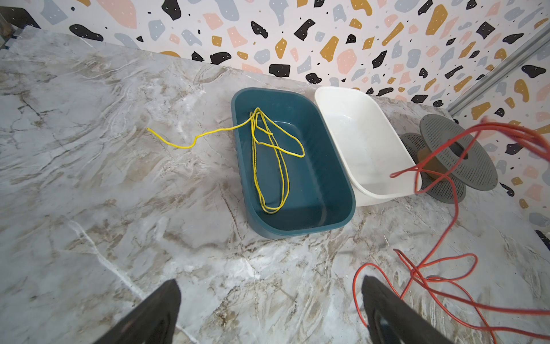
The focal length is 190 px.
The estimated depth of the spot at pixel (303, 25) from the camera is 16.6 inches.
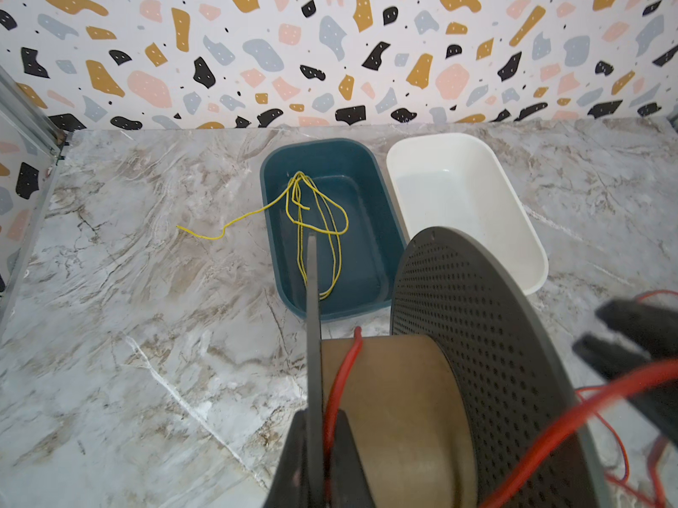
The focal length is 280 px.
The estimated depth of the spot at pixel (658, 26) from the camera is 19.0 inches.
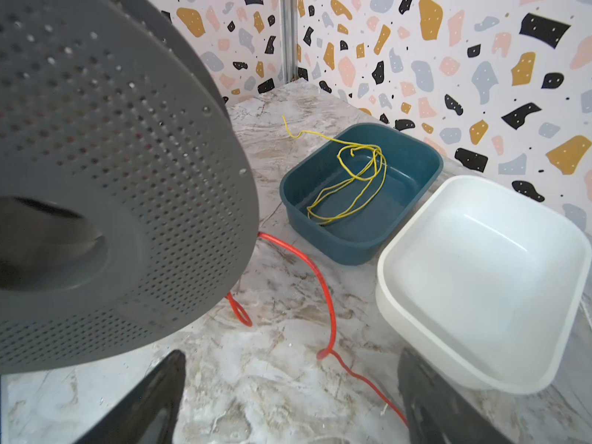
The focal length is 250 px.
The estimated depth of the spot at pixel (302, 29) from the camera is 25.5 inches.
